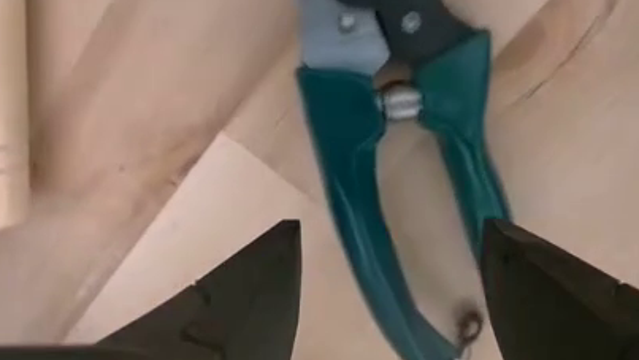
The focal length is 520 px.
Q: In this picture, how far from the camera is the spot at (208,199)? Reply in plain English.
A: About 16.3cm.
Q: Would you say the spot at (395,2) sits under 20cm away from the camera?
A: yes
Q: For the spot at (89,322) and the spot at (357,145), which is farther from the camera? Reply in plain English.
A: The spot at (89,322) is further away.
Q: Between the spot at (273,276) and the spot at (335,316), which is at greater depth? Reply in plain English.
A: The spot at (335,316) is further away.
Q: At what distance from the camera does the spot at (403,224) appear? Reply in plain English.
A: I'd estimate 15.5cm.
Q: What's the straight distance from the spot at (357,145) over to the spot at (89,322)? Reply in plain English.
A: It comes to 12.5cm.
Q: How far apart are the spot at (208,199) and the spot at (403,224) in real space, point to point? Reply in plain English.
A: About 6.1cm, straight-line.
